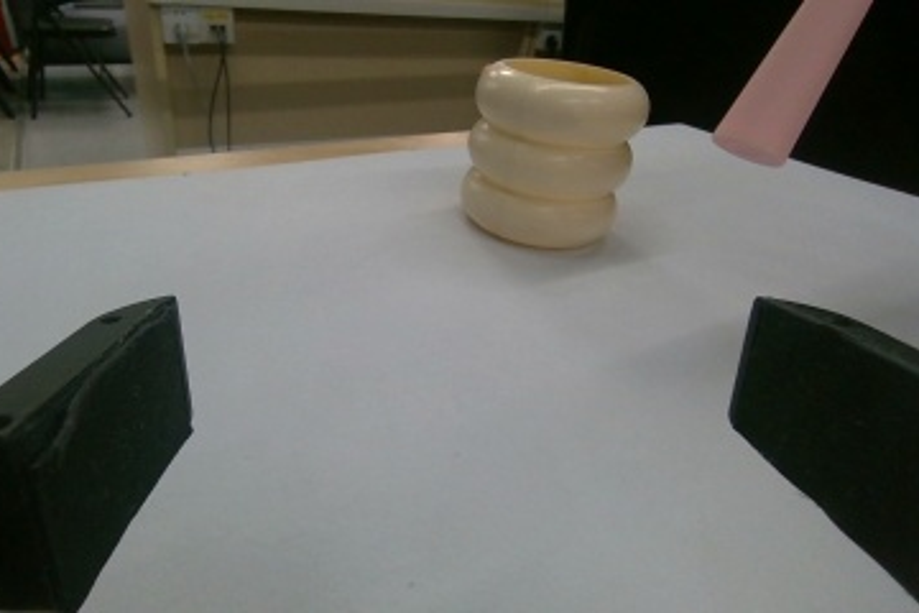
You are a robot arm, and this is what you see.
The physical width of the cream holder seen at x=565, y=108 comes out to 97 millimeters.
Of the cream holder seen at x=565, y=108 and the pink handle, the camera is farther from the cream holder.
